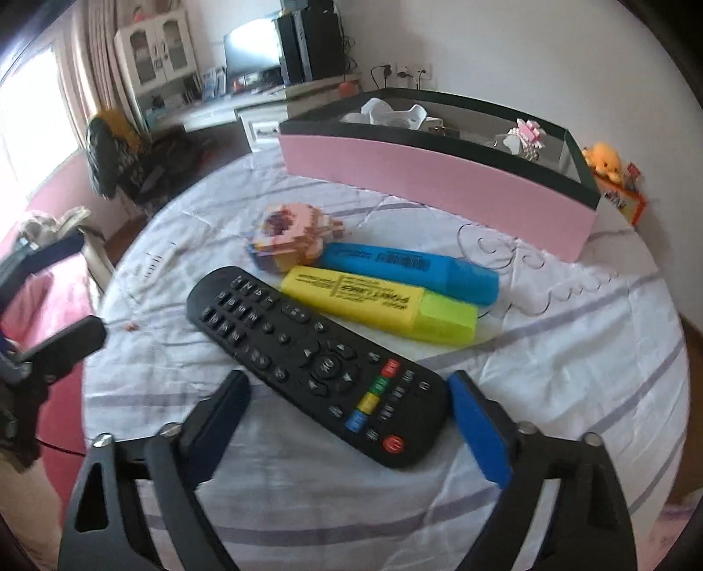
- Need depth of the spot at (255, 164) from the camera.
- about 279 millimeters
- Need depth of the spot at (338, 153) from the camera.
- about 203 millimeters
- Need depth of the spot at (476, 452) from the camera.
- about 74 millimeters
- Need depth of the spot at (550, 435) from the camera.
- about 82 millimeters
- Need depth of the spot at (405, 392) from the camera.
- about 100 millimeters
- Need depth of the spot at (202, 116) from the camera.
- about 995 millimeters
